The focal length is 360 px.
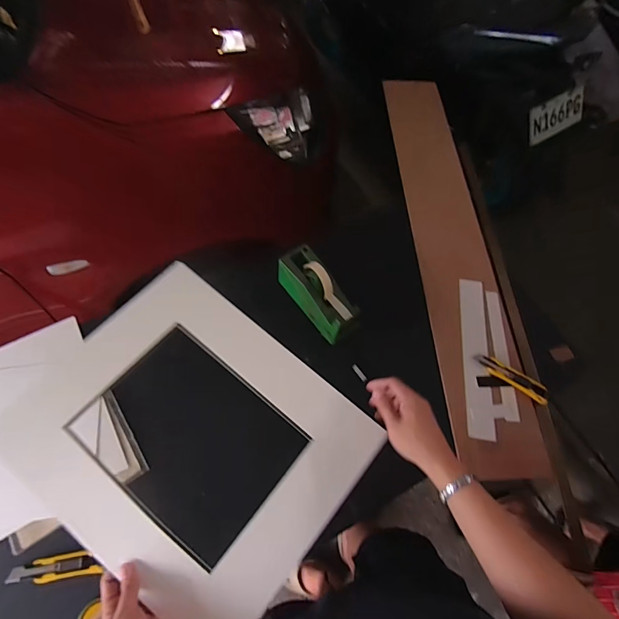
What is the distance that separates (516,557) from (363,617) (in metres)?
0.198

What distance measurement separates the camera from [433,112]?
111.7 centimetres

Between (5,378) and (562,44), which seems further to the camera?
(562,44)

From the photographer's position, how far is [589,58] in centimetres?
124.7

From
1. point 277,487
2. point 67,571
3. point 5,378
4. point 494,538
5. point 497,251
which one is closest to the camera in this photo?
point 494,538

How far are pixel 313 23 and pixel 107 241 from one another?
6.212 feet

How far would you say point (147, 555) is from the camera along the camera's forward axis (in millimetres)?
619

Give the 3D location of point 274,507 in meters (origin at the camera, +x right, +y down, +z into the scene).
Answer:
(-0.047, 0.268, 0.492)

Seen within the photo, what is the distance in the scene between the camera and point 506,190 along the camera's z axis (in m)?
1.514

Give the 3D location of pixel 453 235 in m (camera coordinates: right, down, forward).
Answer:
(0.376, -0.192, 0.944)

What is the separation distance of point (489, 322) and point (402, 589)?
0.573 meters

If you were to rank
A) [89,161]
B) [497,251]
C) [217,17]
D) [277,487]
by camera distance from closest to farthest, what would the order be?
[277,487], [497,251], [89,161], [217,17]

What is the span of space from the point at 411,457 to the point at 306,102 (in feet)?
3.767

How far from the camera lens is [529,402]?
29.24 inches

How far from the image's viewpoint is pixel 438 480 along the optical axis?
431mm

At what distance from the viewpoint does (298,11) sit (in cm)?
209.3

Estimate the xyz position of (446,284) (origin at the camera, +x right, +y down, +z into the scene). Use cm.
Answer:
(33.0, -6.1, 87.1)

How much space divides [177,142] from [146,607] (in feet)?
3.728

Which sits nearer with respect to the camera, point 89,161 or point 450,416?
point 450,416

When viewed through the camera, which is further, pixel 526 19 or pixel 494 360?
pixel 526 19

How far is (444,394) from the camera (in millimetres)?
751

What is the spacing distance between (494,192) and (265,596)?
1.637m

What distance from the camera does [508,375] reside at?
758 millimetres
